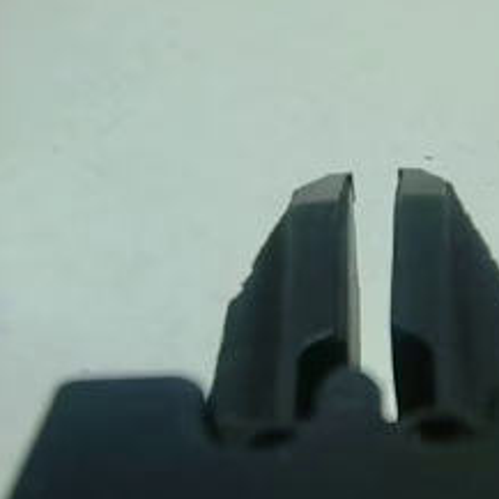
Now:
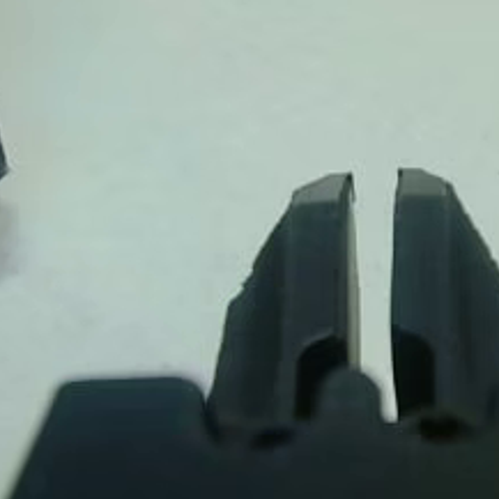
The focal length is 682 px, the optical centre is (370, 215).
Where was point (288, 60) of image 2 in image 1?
[211, 52]
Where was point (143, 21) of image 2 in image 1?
[59, 19]
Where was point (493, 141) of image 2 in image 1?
[419, 123]
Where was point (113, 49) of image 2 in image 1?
[28, 49]
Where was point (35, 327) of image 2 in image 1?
out of view
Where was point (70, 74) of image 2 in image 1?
out of view
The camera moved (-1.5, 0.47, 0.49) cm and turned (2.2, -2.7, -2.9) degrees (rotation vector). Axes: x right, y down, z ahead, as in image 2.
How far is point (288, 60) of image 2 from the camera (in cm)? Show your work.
Same point in image 1: (211, 52)
Lens distortion: small
With the camera's turn undone = (211, 52) rotated by (-2.2, 2.7, 2.9) degrees = (253, 74)
Parallax in x = 253 - 288 = -35 px
Pixels from centre = 253 - 370 = -117 px
Depth = (focal length * move right - pixels from centre * move ahead) / parallax = (682 * (-1.5) - (-117) * 0.49) / (-35) = (-1023 - (-57.33)) / (-35) = -965.67 / (-35) = 27.6 cm
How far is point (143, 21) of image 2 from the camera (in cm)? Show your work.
Same point in image 1: (59, 19)
Lens distortion: small
With the camera's turn undone = (59, 19) rotated by (-2.2, 2.7, 2.9) degrees = (109, 36)
Parallax in x = 109 - 143 = -34 px
Pixels from centre = 109 - 370 = -261 px
Depth = (focal length * move right - pixels from centre * move ahead) / parallax = (682 * (-1.5) - (-261) * 0.49) / (-34) = (-1023 - (-127.89)) / (-34) = -895.11 / (-34) = 26.3 cm
